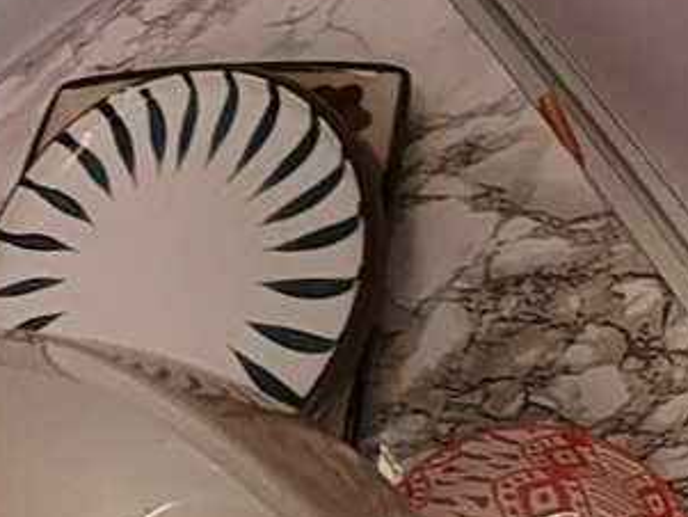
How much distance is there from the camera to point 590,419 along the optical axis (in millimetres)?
301

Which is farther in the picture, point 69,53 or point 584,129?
point 69,53

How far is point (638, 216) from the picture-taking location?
327 mm

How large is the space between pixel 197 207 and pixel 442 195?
112 millimetres

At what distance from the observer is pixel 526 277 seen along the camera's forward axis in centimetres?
33.1

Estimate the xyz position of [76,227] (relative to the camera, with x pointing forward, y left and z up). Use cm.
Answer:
(37.4, 13.2, 1.6)

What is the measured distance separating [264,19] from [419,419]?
0.792 feet

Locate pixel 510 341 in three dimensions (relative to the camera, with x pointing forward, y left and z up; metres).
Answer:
(0.323, -0.069, -0.035)

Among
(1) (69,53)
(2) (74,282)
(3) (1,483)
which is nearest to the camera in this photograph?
(3) (1,483)

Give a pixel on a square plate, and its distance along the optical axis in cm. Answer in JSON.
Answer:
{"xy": [364, 122], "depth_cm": 36.4}

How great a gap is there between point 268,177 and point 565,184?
13.3 centimetres

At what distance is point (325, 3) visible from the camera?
42.3 cm

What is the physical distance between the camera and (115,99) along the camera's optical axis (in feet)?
1.27

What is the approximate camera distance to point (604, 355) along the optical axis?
30.9cm

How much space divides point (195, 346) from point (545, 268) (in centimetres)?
15.3

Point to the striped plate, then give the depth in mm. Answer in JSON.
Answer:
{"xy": [186, 225], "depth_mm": 356}

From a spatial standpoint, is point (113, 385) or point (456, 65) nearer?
point (113, 385)

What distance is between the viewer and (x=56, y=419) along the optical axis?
0.366 feet

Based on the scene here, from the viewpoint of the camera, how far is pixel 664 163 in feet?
1.09
